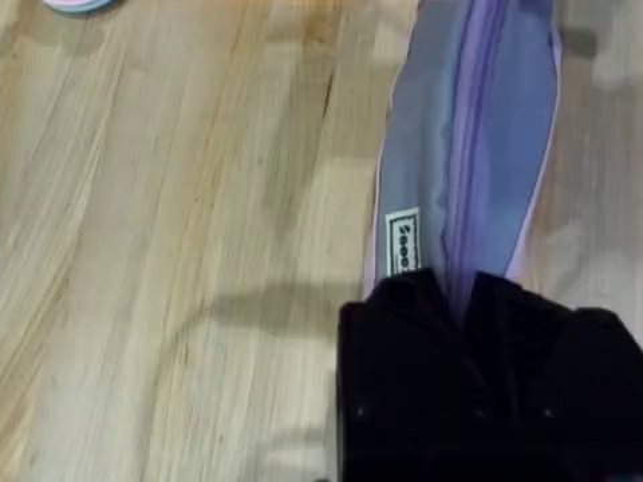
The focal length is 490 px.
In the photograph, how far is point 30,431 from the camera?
27.9cm

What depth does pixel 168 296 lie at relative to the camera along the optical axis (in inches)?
11.28

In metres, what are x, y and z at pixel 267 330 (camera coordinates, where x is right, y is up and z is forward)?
(-0.031, -0.050, 0.276)

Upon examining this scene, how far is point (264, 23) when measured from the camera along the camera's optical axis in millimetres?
316

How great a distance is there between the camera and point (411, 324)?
0.13 metres

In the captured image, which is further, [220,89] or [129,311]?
[220,89]

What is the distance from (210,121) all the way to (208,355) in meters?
0.14

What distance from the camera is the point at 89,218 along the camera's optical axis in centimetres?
30.2

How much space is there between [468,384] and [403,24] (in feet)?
0.85

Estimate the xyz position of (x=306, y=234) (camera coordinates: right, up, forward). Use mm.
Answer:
(-9, 3, 285)

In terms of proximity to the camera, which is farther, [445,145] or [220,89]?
[220,89]

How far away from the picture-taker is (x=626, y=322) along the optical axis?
10.07 inches

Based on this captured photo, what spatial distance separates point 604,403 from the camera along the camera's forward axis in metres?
0.10

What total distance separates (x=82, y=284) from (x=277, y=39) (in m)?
0.19

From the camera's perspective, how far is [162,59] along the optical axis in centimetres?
31.9

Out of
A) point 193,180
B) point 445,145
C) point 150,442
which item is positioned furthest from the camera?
point 193,180

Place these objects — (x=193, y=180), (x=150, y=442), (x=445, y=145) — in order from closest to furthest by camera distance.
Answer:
(x=445, y=145) → (x=150, y=442) → (x=193, y=180)

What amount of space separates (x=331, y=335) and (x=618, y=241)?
16.5cm

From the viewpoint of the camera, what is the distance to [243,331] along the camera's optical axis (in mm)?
277

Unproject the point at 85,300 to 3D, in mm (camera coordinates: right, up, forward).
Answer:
(-140, -35, 292)

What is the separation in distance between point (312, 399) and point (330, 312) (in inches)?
1.89

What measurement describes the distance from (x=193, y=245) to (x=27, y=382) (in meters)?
0.12

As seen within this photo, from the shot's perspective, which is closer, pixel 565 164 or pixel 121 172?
pixel 565 164
